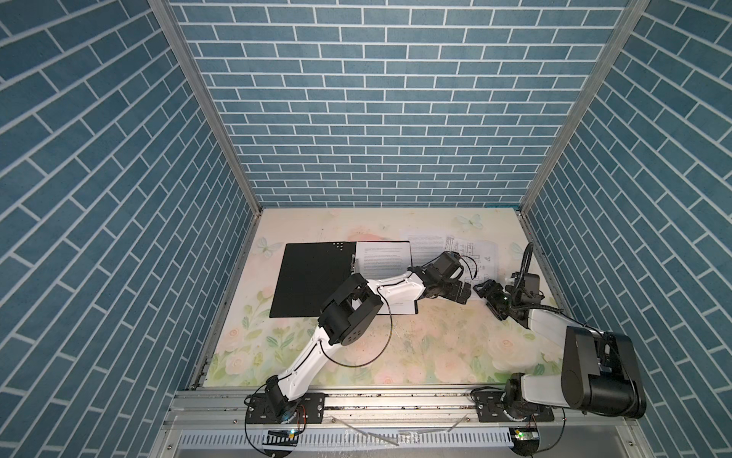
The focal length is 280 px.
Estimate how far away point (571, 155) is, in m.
0.981
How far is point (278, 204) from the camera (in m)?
1.277
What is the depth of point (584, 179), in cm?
91.8
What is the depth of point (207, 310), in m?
0.924
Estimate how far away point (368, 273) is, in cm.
102.2
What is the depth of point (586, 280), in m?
0.909
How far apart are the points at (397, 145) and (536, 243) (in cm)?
72.2
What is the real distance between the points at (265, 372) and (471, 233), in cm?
89.8
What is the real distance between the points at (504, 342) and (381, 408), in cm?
42.1
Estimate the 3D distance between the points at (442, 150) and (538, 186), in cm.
46.3
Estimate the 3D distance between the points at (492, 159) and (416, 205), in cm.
36.1
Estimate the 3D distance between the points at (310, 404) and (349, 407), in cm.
10.6
